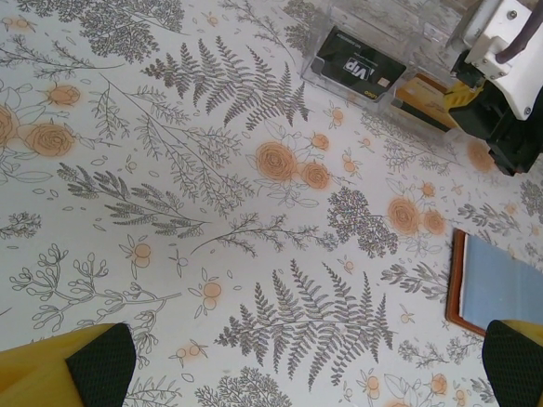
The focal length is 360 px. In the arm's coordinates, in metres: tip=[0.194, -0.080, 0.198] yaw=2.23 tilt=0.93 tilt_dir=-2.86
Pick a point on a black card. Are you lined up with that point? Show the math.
Black card: at (354, 64)
Going straight down, the gripper lands at: (186, 350)
Gap right in the image ≈ 0.135 m
Gap up in the image ≈ 0.277 m
Image right, in the arm's axes = (cos(yaw), sin(yaw)) = (cos(2.23), sin(2.23)) = (-0.612, 0.790)
Image up, in the arm's axes = (-sin(yaw), cos(yaw)) = (-0.790, -0.612)
Move = gap right × image right + gap up × image up = 0.135 × (-0.612, 0.790) + 0.277 × (-0.790, -0.612) = (-0.301, -0.063) m
New position = tip + move = (0.194, -0.080) + (-0.301, -0.063) = (-0.107, -0.143) m
Length of the move = √((-0.301)² + (-0.063)²) = 0.308 m
Lined up (within 0.02 m)? 0.308 ≥ 0.02, so no
